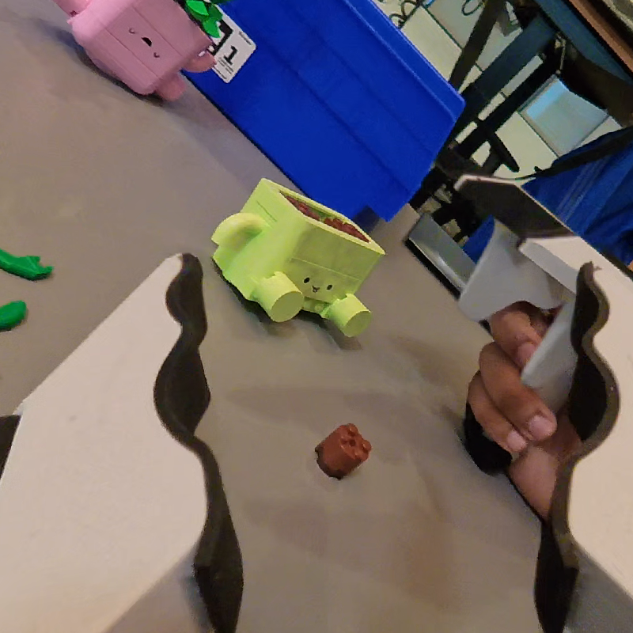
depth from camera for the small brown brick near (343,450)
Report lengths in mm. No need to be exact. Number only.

228

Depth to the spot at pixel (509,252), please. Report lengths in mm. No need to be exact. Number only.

266

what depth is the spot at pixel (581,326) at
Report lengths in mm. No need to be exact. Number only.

117

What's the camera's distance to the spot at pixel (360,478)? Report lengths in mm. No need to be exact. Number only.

246

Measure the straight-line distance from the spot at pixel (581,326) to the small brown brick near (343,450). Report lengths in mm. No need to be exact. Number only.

126

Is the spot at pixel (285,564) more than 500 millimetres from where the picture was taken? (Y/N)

N

